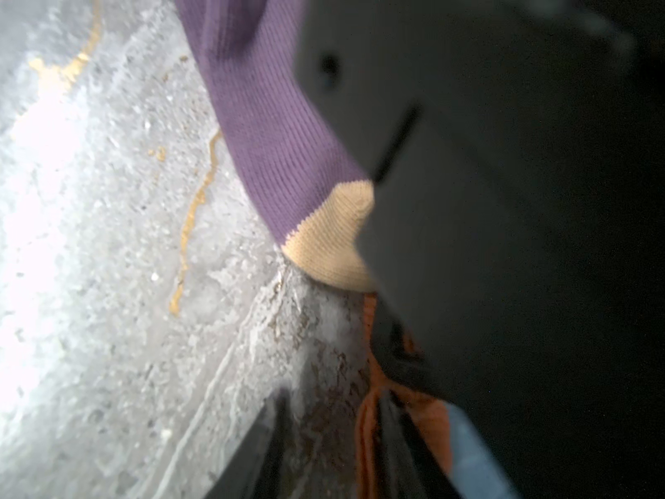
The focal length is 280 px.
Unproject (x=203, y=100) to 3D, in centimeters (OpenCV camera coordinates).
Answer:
(-4.5, -4.8, 9.5)

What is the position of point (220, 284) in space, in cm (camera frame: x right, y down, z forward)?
(-3.8, 1.1, 9.4)

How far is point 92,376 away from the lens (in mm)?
79

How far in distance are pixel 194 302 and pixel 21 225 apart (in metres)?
0.048

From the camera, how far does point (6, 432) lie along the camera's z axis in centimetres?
7.1

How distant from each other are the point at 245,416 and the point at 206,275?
0.152ft

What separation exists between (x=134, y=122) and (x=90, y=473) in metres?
0.096

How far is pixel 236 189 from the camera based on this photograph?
9.8 centimetres

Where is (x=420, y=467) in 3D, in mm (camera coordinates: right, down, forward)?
(19, 45, 63)

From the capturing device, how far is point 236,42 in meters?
0.092

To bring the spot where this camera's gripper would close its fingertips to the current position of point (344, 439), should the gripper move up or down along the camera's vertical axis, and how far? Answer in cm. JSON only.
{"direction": "down", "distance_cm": 2.0}

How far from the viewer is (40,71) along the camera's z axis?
7.8cm

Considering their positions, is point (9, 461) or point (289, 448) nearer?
point (9, 461)

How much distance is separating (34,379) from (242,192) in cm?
7.4

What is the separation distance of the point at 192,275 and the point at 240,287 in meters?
0.015

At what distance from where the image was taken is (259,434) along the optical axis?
71 millimetres

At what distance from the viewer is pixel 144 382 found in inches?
3.31

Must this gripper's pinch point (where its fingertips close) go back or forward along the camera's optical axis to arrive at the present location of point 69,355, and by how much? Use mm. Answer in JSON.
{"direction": "back", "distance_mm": 18}

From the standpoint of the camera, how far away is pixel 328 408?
10.7cm

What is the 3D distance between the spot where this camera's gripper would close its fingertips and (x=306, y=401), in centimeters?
1.2

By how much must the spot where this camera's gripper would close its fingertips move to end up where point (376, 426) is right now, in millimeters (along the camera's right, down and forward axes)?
(17, 10, 4)

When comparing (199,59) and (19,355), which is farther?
(199,59)

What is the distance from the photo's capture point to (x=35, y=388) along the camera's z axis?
74 millimetres

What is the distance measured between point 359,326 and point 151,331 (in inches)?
2.85
